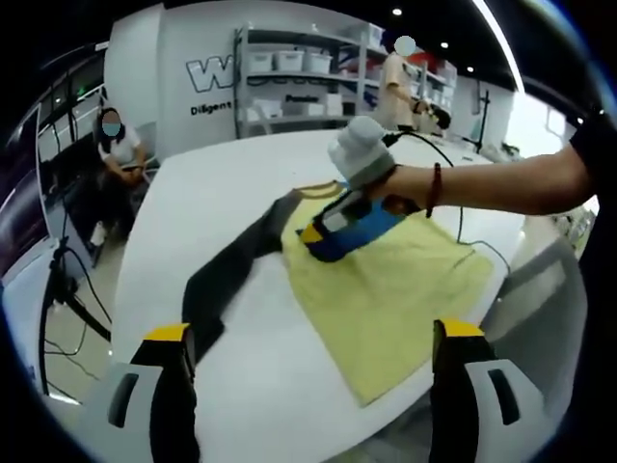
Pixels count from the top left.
The Euclidean distance from the point at (335, 296) to the white table located at (212, 183) measures 47 centimetres.
The Euclidean distance from the point at (330, 68) to the worktop located at (270, 386) measures 343 centimetres.
The Euclidean distance from the point at (189, 97) to the point at (224, 70) measures 54 centimetres.
The Euclidean distance from the point at (269, 364) to the point at (318, 333) measures 7 centimetres.
The worktop located at (270, 386) appears at a camera distance of 17 centimetres.
The depth of the point at (335, 296) is 26 centimetres.
Of the point at (189, 97) and the point at (330, 68), the more remote from the camera is the point at (330, 68).
Of the point at (269, 364) and the white table located at (212, 183), the one nearer the lens is the point at (269, 364).
